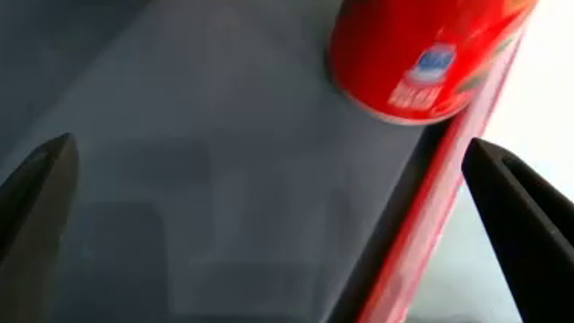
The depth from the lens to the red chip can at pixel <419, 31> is 16 cm.
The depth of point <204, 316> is 17 cm.
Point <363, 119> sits 21 cm from the camera.
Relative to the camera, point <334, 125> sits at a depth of 21 cm.
